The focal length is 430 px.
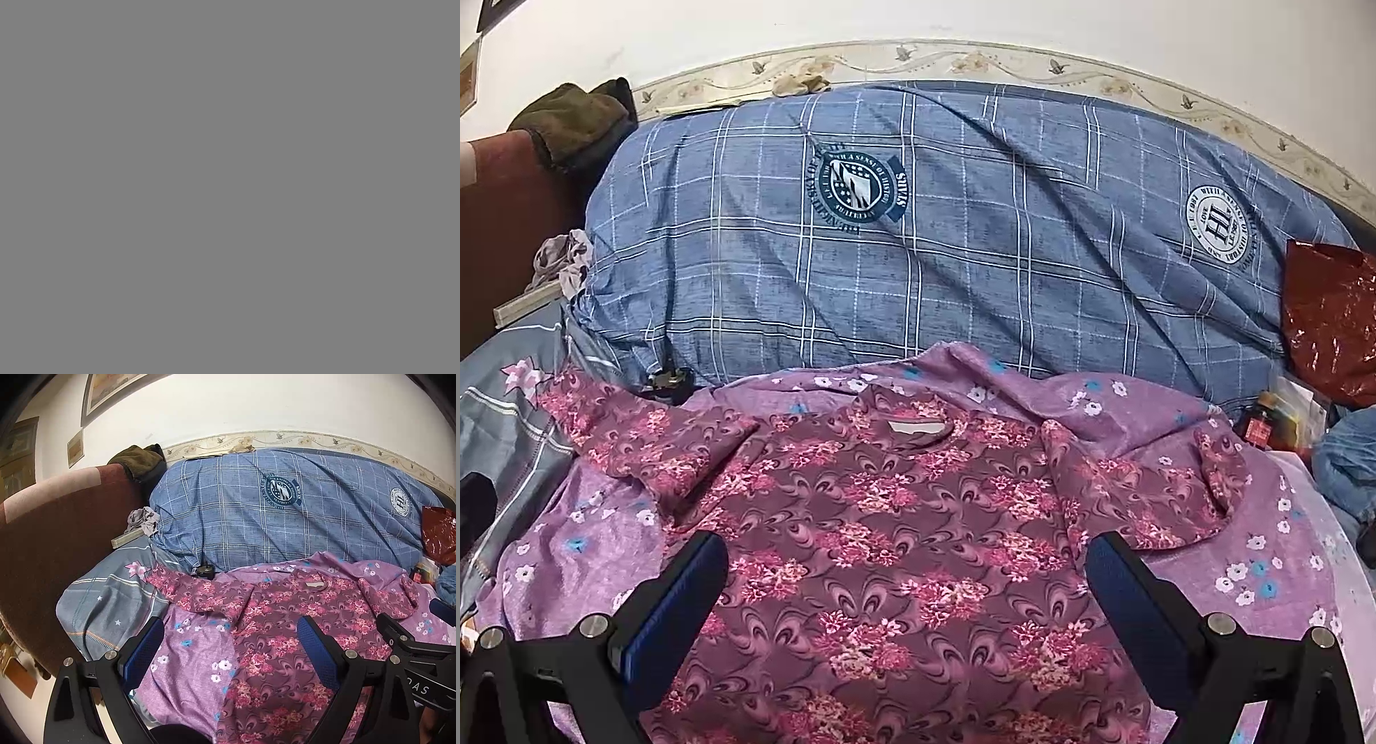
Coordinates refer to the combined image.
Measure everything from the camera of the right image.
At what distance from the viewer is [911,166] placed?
1.794 feet

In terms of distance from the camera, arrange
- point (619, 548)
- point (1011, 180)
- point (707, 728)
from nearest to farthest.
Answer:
point (707, 728) < point (619, 548) < point (1011, 180)

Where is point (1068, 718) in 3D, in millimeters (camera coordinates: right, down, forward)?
(110, 240, 212)

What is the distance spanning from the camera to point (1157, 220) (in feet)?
1.725

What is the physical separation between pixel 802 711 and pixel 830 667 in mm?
39

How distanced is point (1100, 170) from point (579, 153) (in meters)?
0.958

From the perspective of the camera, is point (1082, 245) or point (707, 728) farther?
point (1082, 245)

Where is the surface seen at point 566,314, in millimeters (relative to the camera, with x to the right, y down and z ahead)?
(-602, -115, 546)

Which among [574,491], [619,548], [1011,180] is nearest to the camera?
[619,548]

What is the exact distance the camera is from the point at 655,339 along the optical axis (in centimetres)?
57.3

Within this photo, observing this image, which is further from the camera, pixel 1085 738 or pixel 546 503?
pixel 546 503

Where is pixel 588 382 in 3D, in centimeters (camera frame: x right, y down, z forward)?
(-47.5, 0.5, 48.4)

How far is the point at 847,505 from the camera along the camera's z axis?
15.64 inches

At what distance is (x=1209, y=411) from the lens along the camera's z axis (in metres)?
0.532

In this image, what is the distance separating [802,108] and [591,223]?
0.438 meters

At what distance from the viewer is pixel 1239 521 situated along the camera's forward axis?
36.2cm

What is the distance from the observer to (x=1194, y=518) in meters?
0.378

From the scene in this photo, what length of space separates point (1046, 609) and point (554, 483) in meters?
0.559

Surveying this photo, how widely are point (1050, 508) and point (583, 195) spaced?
1.024 m

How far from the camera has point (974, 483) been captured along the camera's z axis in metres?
0.425

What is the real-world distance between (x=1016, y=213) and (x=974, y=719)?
564mm

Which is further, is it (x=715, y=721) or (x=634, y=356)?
(x=634, y=356)

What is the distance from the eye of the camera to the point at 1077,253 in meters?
0.545
